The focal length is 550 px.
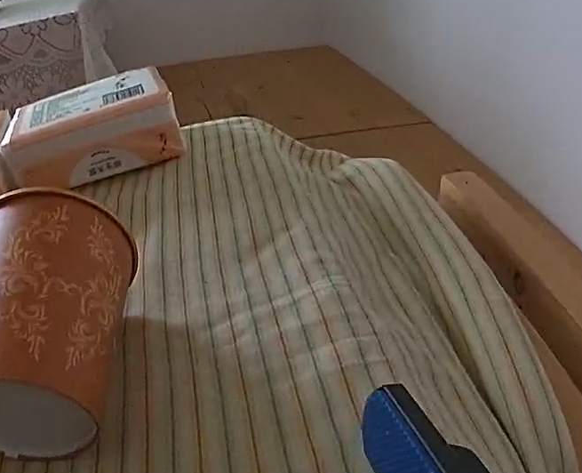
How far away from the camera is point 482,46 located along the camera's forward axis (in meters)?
0.971

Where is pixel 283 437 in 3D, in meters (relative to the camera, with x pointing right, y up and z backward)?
(-0.001, -0.069, -0.180)

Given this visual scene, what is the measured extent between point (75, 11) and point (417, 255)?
86.1 cm

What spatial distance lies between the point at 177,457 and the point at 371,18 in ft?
4.664

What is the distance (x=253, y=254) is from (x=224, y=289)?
0.093 ft

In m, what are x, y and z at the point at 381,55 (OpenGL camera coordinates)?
(0.261, 0.478, -1.412)

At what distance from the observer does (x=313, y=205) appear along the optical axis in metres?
0.311

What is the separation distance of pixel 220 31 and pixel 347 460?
1.669m

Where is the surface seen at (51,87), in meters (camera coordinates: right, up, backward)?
(-0.441, 0.285, -0.930)

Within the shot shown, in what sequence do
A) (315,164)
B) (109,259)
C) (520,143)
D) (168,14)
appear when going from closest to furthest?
(109,259)
(315,164)
(520,143)
(168,14)

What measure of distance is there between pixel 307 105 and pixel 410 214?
105.2 centimetres

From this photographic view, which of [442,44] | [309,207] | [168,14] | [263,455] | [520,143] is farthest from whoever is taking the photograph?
[168,14]

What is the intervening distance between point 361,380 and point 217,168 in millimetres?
187

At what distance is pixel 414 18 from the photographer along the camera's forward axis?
1189 millimetres

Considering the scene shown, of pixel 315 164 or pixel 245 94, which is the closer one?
pixel 315 164

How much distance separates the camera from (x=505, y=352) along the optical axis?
229 mm

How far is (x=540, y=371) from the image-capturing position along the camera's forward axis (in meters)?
0.218

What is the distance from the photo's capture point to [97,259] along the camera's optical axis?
0.191 m

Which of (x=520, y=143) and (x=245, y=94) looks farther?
(x=245, y=94)

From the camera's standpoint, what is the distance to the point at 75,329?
0.165 m

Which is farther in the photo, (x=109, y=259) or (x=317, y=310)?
(x=317, y=310)

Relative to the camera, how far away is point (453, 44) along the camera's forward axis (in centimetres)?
106.5

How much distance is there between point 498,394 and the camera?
215 mm
